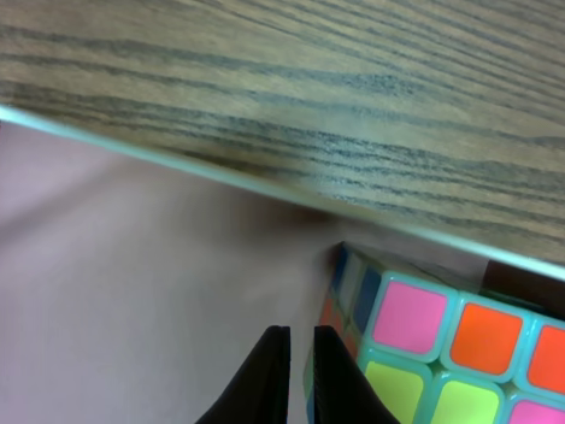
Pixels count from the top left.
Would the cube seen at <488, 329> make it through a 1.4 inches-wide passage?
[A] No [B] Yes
B

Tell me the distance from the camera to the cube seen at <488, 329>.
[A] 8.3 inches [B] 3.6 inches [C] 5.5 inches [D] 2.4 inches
B

